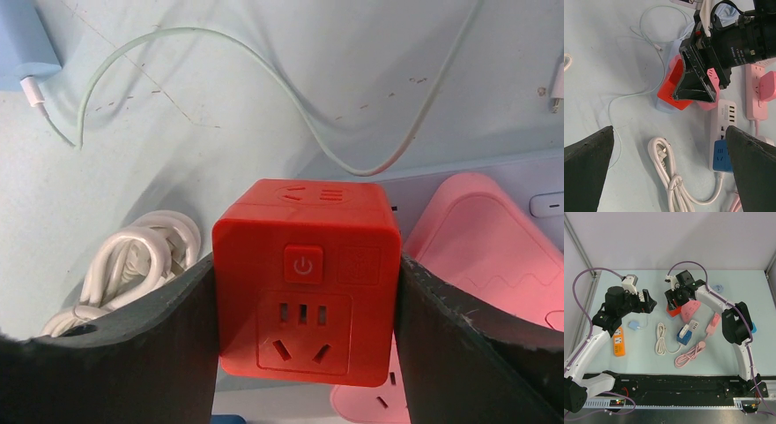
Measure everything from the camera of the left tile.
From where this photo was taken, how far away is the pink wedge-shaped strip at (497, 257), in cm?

Roughly 14.7 centimeters from the viewpoint.

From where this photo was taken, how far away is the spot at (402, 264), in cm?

Roughly 12.1 centimeters from the viewpoint.

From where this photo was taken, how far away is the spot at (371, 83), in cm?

Roughly 19.8 centimeters from the viewpoint.

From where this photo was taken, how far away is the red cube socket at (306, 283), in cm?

Roughly 11.6 centimeters from the viewpoint.

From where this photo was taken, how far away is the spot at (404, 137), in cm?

Roughly 19.8 centimeters from the viewpoint.

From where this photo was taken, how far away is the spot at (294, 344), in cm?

Roughly 12.2 centimeters from the viewpoint.

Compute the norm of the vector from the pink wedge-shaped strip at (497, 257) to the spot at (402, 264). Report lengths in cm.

About 5.5 centimeters, straight-line.

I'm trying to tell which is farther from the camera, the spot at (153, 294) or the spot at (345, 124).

Looks like the spot at (345, 124).

